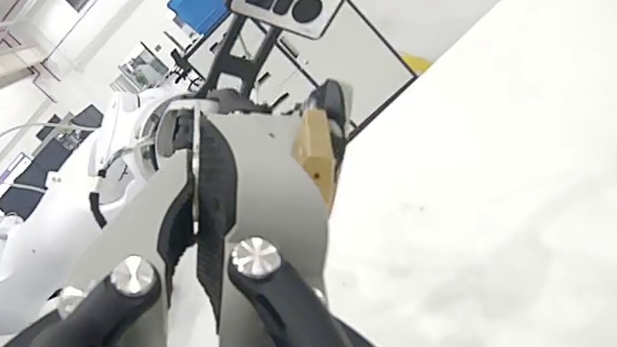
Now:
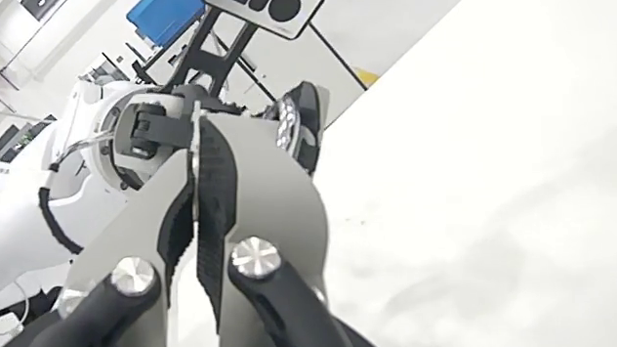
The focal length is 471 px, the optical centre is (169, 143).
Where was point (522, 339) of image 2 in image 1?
[562, 335]
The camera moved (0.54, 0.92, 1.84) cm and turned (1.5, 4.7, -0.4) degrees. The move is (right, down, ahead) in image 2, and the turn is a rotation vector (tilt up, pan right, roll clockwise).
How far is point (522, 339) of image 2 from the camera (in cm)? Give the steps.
In image 1: (562, 335)
Lens distortion: too large to triangulate
Depth by eye ≈ 24.1 cm
